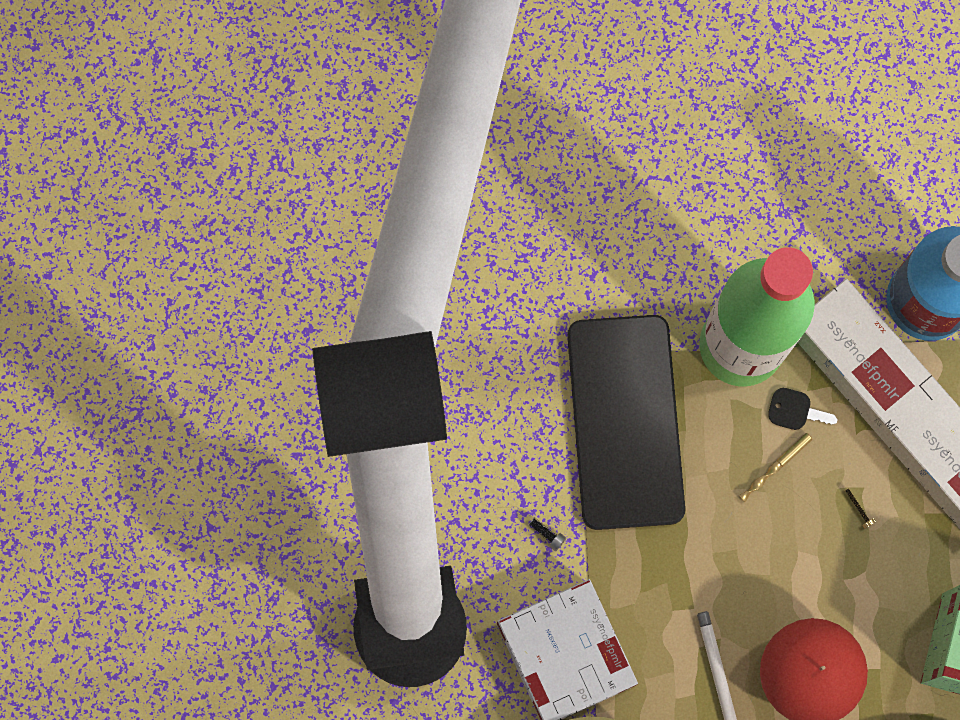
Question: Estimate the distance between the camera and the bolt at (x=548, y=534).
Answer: The camera is separated from the bolt at (x=548, y=534) by 1.73 m.

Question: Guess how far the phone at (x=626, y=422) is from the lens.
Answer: Along the camera's viewing axis, the phone at (x=626, y=422) is 1.74 m out.

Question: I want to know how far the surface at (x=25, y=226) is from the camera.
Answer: From the viewpoint of this photo, the surface at (x=25, y=226) is 1.77 m away.

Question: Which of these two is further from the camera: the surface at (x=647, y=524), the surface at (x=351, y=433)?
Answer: When the surface at (x=647, y=524) and the surface at (x=351, y=433) are compared by camera distance, the farther is the surface at (x=647, y=524).

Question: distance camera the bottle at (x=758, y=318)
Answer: Along the camera's viewing axis, the bottle at (x=758, y=318) is 1.59 m out.

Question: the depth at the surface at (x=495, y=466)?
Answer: Measured from the camera, the surface at (x=495, y=466) is 1.74 m away.

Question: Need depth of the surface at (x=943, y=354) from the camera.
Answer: In this image, the depth of the surface at (x=943, y=354) is roughly 1.76 m.

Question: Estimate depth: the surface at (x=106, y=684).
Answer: In this image, the depth of the surface at (x=106, y=684) is roughly 1.71 m.

